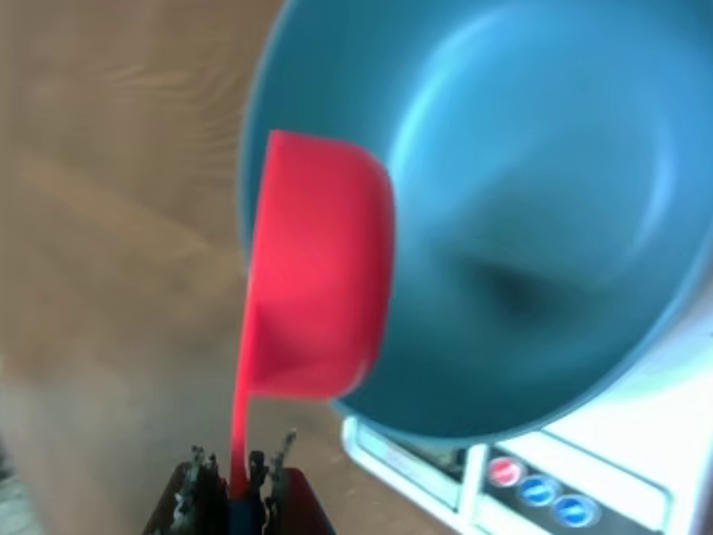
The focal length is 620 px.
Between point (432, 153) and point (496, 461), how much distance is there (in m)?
0.12

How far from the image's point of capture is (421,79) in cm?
25.1

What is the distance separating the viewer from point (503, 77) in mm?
234

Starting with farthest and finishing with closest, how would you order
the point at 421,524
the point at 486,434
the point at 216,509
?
the point at 421,524
the point at 486,434
the point at 216,509

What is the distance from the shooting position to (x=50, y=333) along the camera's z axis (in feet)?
2.22

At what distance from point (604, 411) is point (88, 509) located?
53.8cm

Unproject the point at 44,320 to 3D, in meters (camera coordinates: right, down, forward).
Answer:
(-0.372, 0.063, 0.695)

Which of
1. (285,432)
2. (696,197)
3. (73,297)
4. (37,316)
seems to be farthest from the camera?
(37,316)

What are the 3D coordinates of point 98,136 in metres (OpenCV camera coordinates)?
(-0.262, -0.134, 0.601)

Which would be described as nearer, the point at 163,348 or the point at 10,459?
the point at 163,348

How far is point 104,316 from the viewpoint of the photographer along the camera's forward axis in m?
0.57

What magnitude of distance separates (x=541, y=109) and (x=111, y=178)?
0.46m

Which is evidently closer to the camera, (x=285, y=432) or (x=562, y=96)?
(x=562, y=96)

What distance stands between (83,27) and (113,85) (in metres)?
0.12

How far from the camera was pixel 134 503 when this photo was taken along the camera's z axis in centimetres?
51.4

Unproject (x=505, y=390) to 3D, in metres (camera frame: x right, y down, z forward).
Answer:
(0.046, 0.039, 0.203)

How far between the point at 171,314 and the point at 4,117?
20.36 inches

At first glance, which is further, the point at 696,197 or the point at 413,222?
the point at 413,222

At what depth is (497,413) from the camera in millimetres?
184

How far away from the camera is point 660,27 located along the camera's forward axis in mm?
193

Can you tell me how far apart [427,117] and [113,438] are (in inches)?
17.55

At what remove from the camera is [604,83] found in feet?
0.69

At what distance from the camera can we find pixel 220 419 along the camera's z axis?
42.8 centimetres
